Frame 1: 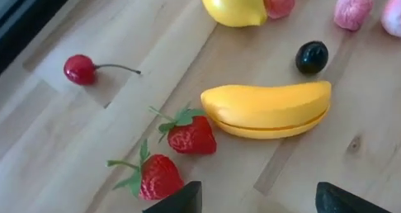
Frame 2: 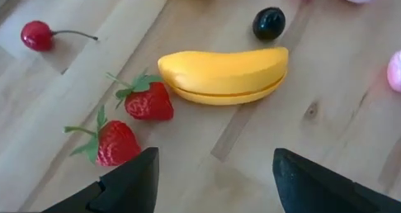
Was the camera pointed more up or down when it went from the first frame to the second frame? down
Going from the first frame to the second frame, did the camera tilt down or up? down
